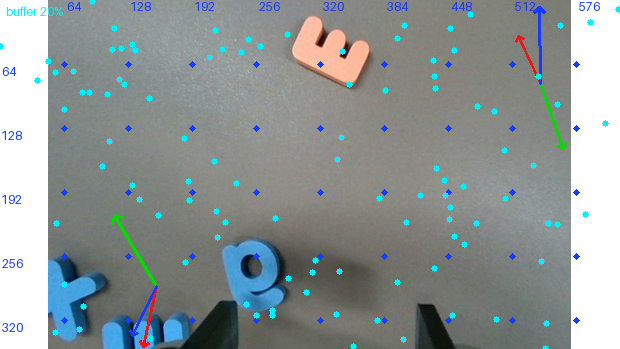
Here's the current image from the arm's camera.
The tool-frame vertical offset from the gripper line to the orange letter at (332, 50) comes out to 4.8 in up.
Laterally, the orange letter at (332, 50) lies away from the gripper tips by 0.1 in right.
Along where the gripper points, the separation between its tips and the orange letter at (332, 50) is 0.4 in.
